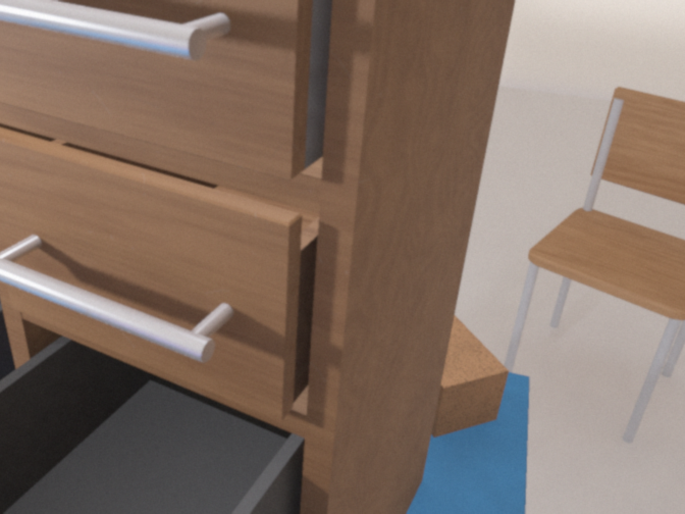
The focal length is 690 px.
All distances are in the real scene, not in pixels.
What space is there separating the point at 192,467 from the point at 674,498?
1.739 metres

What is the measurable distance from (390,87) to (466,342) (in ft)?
1.740

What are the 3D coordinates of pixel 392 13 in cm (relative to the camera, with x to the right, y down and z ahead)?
(1.9, -9.3, 26.5)

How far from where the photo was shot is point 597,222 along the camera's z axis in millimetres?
2161

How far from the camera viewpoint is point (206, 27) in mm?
249

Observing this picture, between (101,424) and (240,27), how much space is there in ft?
1.194

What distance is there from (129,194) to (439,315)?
0.279 m

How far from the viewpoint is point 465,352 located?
761 millimetres

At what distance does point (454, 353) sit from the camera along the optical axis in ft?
2.486

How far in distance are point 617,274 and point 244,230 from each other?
177.9 cm

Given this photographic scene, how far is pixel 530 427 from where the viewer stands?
2.029 meters

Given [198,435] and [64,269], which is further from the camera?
[198,435]

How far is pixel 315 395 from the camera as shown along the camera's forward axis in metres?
0.349

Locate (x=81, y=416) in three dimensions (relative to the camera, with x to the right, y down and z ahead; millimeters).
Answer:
(-189, 115, 491)

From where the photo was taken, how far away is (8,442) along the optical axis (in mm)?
430

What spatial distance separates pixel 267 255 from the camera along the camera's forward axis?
30.6cm

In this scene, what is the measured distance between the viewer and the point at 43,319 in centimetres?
40.5

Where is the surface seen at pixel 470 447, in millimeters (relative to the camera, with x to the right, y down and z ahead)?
(135, 201, 740)

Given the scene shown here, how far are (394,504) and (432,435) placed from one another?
0.170m
